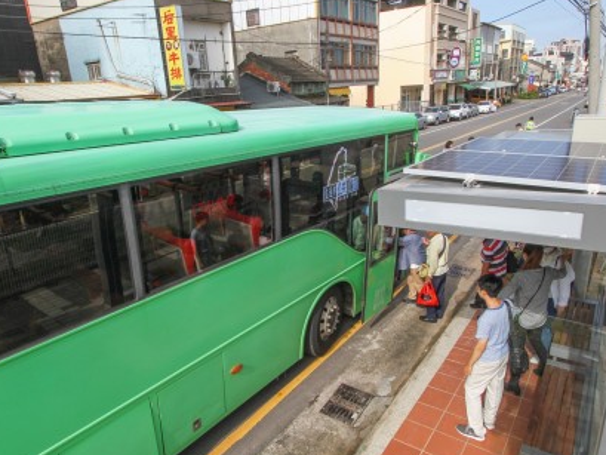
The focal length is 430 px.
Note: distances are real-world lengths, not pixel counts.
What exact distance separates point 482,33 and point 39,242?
3053 inches

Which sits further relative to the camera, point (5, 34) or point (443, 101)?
point (443, 101)

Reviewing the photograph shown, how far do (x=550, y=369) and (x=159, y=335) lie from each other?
4.64 meters

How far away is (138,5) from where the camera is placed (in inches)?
739

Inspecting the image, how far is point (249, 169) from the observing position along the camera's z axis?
4539mm

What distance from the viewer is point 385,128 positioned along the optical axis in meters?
6.71

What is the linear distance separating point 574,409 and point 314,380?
296 centimetres

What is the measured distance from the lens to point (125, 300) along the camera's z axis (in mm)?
3497

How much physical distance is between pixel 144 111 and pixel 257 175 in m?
1.31

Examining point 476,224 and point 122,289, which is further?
point 122,289

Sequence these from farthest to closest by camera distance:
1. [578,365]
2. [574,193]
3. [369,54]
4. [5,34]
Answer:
[369,54] → [5,34] → [578,365] → [574,193]

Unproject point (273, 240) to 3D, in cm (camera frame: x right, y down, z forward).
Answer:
(-35, 15, 492)

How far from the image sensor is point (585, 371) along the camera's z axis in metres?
4.36

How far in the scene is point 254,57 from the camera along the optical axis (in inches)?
1207

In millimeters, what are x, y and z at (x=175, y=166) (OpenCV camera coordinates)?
(-1111, -529, 3693)

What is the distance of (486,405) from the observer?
4632 mm

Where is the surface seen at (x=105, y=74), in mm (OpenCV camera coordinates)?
(-10050, -7777, 21467)

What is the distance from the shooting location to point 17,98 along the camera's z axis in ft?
45.7

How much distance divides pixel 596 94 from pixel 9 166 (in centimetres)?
940

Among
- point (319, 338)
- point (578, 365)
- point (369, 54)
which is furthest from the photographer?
point (369, 54)

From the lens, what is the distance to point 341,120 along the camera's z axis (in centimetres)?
592

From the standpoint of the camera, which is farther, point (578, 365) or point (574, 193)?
point (578, 365)

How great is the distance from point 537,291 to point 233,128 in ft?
12.6
